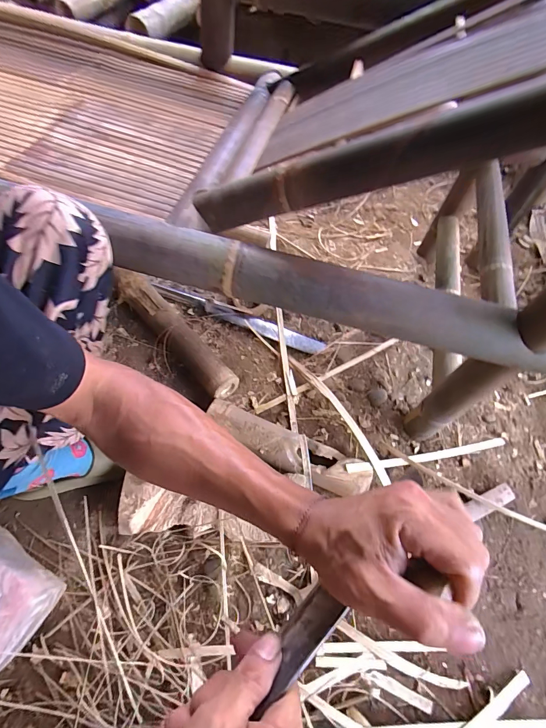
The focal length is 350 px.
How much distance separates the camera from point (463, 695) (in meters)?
0.523

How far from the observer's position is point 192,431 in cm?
29.4

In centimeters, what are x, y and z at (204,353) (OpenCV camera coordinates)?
(-13.6, -2.0, 70.1)

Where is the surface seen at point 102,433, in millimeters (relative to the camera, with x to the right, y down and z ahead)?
(-148, 60, 307)

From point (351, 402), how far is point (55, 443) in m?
0.531

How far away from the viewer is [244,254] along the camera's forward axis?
1.417ft

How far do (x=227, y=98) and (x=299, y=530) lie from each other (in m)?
0.760

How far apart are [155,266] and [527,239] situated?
1.058m

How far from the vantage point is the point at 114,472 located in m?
0.590

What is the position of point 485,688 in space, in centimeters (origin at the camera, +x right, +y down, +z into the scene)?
(31.6, 48.3, 52.6)

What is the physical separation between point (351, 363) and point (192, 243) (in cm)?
45.1

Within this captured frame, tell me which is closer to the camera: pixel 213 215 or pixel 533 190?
pixel 213 215

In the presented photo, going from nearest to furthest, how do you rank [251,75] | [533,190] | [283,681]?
[283,681] < [251,75] < [533,190]

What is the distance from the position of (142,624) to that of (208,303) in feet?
1.981

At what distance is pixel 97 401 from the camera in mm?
300

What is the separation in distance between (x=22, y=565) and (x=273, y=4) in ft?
3.187

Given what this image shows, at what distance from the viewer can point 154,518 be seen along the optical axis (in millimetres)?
557

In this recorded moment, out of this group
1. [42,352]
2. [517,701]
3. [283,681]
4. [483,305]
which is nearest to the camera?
[283,681]

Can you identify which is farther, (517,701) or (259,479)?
(517,701)

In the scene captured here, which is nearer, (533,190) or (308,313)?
(308,313)

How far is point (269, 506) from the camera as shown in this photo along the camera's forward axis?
9.88 inches

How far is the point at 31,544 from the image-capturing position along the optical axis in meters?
0.560

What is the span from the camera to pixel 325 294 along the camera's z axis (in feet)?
1.390
